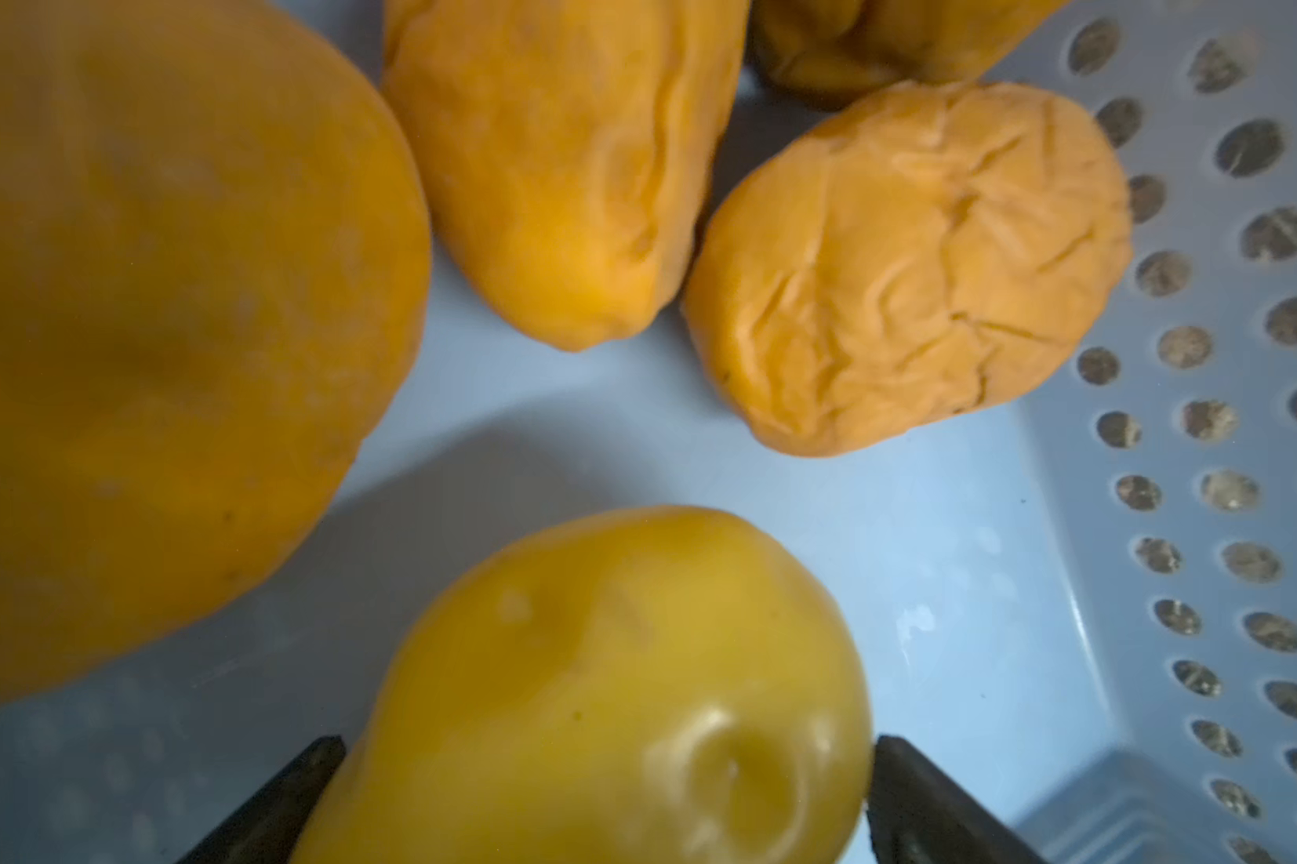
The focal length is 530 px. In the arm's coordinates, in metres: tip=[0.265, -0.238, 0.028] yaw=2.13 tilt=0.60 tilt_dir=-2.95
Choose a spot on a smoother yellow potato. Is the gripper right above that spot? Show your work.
Smoother yellow potato: pixel (597, 691)
Going straight down, the gripper lands at: (610, 766)
Gap right in the image ≈ -0.010 m
Gap up in the image ≈ 0.024 m
Image right, in the arm's axes = (cos(yaw), sin(yaw)) = (cos(2.13), sin(2.13)) = (-0.531, 0.848)
Image up, in the arm's axes = (-sin(yaw), cos(yaw)) = (-0.848, -0.531)
Move = gap right * image right + gap up * image up = -0.010 * (-0.531, 0.848) + 0.024 * (-0.848, -0.531) = (-0.015, -0.021) m
Target = tip + move = (0.265, -0.238) + (-0.015, -0.021) = (0.250, -0.259) m
Distance to move = sqrt((-0.015)^2 + (-0.021)^2) = 0.026 m
Lined up (within 0.02 m)? 0.026 >= 0.02, so no
